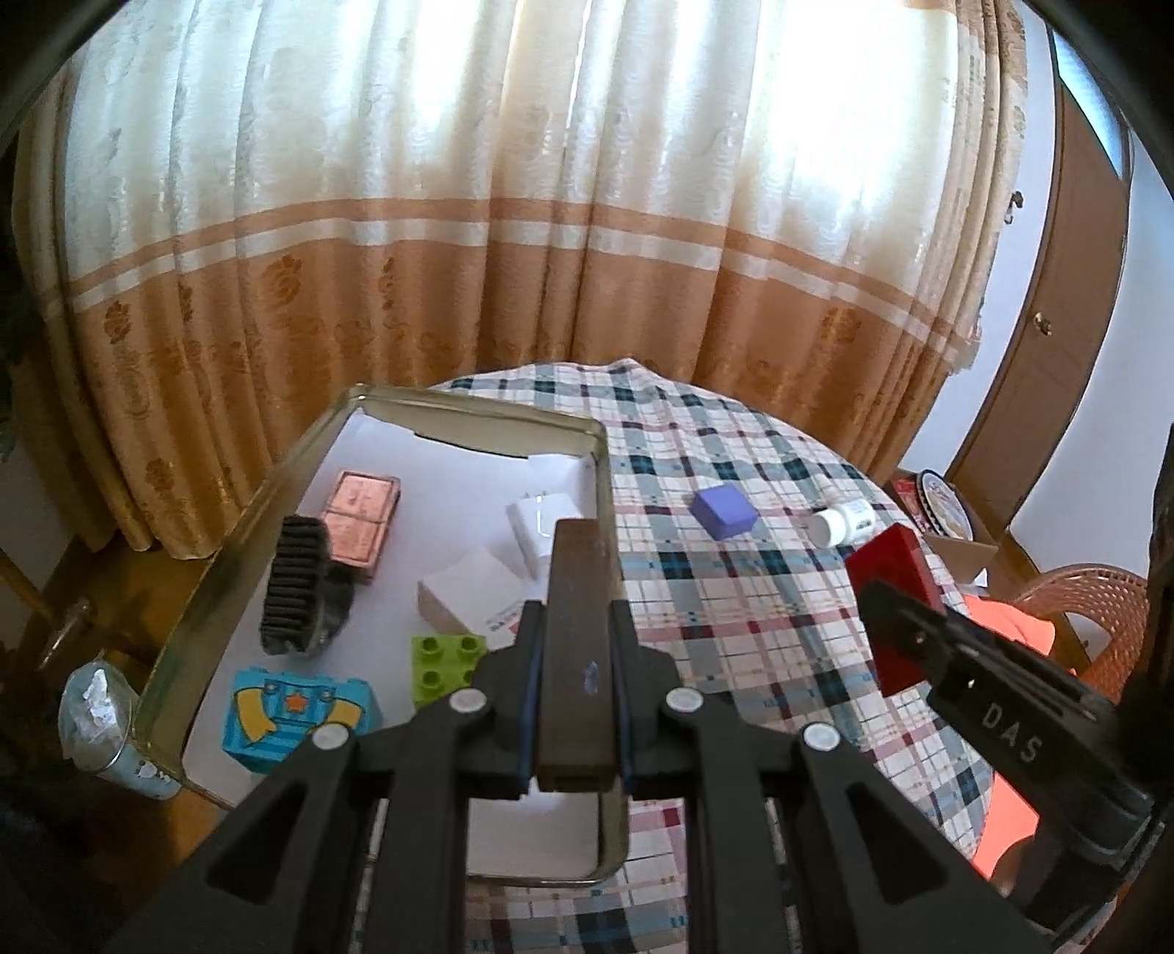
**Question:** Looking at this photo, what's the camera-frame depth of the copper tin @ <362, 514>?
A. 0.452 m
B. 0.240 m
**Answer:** B. 0.240 m

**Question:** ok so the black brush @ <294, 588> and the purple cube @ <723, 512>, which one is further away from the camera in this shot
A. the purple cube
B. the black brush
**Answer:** A. the purple cube

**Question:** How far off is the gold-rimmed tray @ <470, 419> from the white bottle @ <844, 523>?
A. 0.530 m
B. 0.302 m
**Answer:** B. 0.302 m

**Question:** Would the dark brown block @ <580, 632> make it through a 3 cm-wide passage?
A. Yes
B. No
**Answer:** A. Yes

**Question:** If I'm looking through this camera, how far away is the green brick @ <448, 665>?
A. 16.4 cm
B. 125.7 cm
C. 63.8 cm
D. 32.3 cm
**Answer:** A. 16.4 cm

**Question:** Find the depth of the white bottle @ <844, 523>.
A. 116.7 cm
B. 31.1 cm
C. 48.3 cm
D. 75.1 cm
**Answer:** B. 31.1 cm

